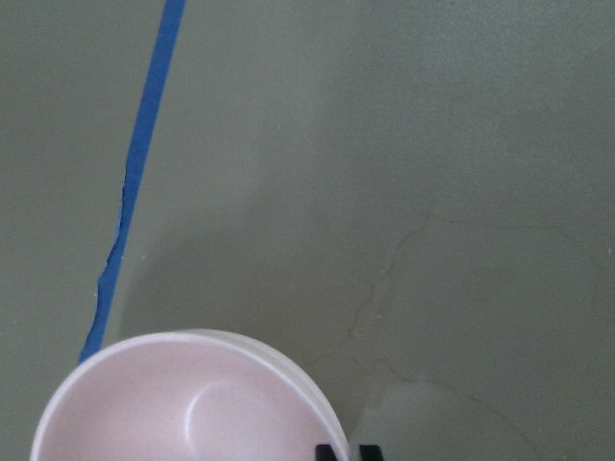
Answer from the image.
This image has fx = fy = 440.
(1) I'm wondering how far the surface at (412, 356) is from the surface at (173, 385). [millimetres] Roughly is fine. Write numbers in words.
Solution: one hundred four millimetres
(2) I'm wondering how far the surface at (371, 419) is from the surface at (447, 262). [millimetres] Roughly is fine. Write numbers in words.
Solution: seventy-seven millimetres
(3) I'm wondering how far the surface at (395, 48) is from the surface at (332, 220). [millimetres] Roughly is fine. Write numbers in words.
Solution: seventy-nine millimetres
